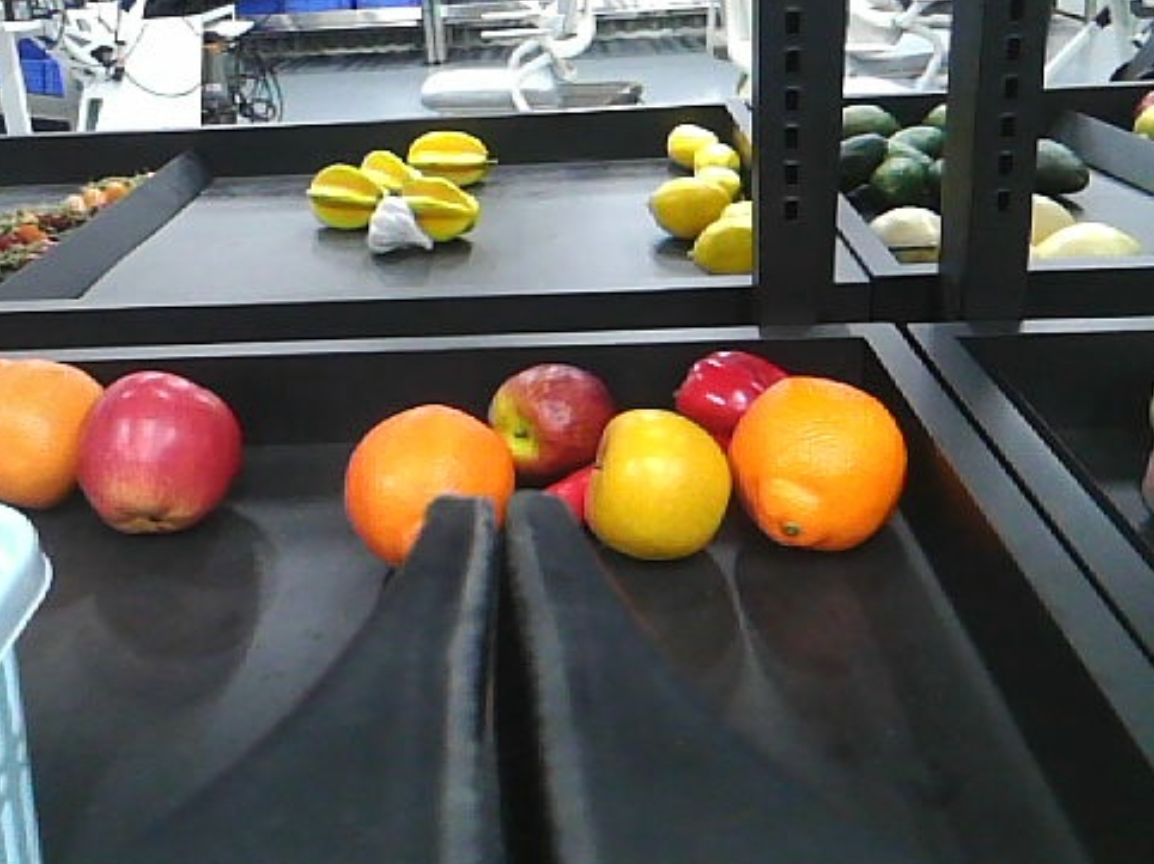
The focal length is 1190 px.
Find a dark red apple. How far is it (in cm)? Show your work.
Position in the image: (161, 443)
Edges: (120, 529), (193, 384)
Size in pixels = sqrt((193 - 120)^2 + (529 - 384)^2) = 162 px
Actual size: about 9.2 cm
Depth = focal length * actual size / size in pixels = 1190 * 9.2 / 162 = 67.6 cm
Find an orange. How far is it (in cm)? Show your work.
Position in the image: (429, 453)
Edges: (348, 510), (504, 441)
Size in pixels = sqrt((504 - 348)^2 + (510 - 441)^2) = 171 px
Actual size: about 9.1 cm
Depth = focal length * actual size / size in pixels = 1190 * 9.1 / 171 = 63.3 cm
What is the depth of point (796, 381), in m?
0.665
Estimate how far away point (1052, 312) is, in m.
0.857
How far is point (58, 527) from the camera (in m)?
0.733
